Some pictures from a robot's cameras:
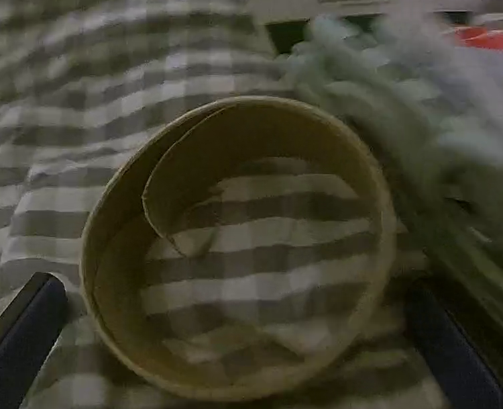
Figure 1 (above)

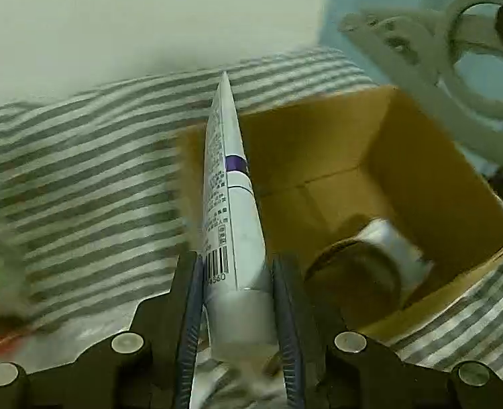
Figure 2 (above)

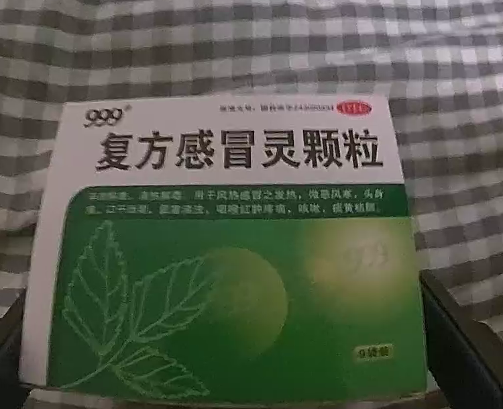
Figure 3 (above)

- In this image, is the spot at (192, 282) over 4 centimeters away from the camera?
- Yes
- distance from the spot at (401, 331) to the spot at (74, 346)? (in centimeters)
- 6.9 centimeters
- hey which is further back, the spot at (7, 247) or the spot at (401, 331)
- The spot at (7, 247)
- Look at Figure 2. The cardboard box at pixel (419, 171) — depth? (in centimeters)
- 36.4 centimeters
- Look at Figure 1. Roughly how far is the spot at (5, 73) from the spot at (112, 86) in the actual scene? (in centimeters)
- 5.9 centimeters
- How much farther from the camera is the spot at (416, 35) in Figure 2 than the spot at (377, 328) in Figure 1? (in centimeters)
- 4.2 centimeters
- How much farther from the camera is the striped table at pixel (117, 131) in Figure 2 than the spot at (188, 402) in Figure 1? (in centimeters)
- 29.6 centimeters
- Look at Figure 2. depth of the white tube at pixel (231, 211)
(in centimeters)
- 13.1 centimeters
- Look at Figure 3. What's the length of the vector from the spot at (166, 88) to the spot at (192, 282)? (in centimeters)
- 11.8 centimeters
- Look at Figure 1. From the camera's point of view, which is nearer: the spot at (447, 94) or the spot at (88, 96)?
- The spot at (447, 94)
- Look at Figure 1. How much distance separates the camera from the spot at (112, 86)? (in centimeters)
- 17.1 centimeters
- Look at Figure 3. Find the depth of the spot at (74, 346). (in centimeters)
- 8.0 centimeters
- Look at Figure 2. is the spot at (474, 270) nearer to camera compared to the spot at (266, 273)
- No
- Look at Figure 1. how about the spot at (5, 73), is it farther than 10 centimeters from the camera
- Yes
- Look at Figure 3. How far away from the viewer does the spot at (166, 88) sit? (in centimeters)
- 17.8 centimeters
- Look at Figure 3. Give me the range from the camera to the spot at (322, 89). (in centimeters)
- 18.6 centimeters
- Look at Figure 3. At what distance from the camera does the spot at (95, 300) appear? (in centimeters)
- 8.3 centimeters
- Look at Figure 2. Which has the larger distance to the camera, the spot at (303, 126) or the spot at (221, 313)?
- The spot at (303, 126)
